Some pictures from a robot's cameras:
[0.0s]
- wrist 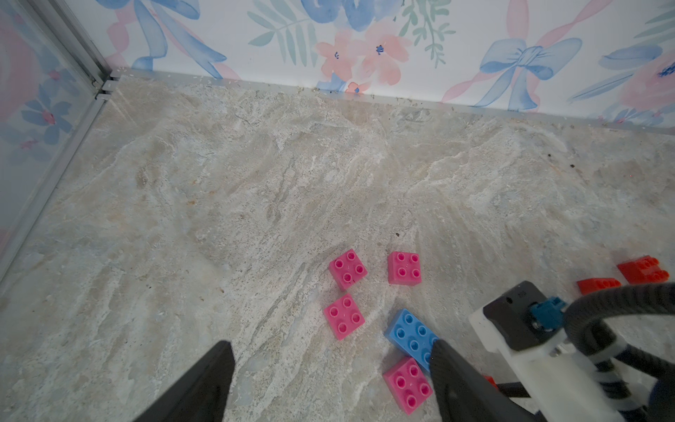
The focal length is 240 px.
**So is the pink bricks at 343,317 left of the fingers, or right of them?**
right

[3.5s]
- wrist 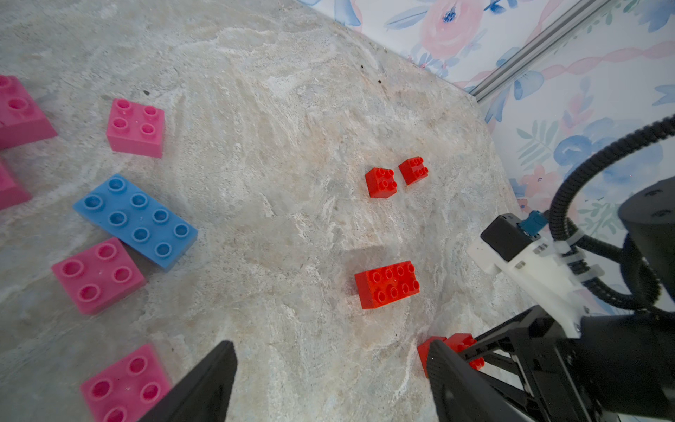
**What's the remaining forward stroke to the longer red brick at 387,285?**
111 millimeters

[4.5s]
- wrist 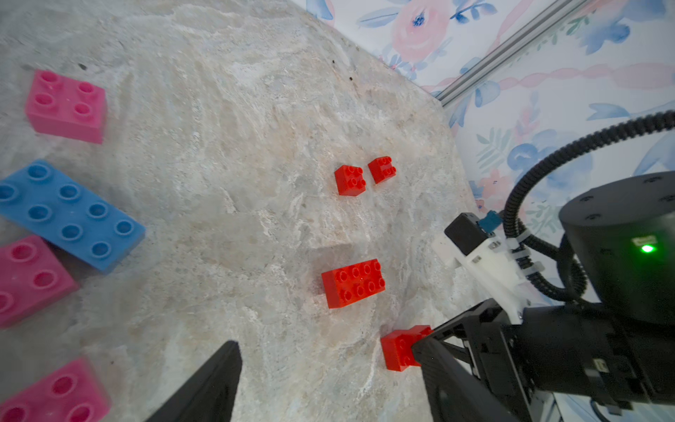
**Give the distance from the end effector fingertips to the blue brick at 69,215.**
166 millimeters

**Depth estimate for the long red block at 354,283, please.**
225 millimeters

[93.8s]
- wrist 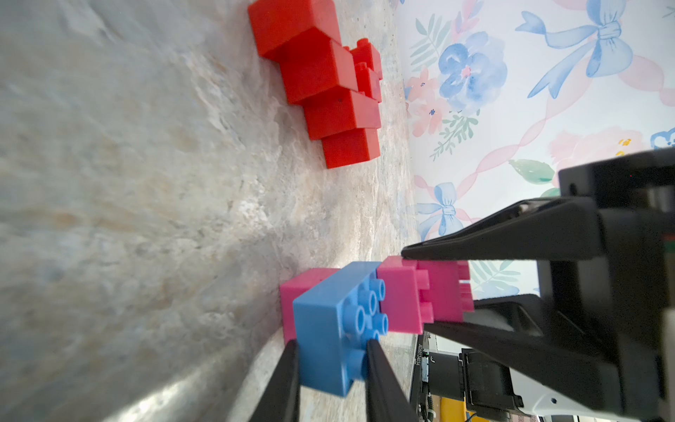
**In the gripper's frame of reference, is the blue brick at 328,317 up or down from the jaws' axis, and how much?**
up: 22 millimeters

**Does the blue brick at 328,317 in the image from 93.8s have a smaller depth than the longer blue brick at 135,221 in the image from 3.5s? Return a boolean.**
true

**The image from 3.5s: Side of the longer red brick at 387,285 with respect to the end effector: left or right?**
right

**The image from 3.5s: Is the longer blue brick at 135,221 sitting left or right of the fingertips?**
left

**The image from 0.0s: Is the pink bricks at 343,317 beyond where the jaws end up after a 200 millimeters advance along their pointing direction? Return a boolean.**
false

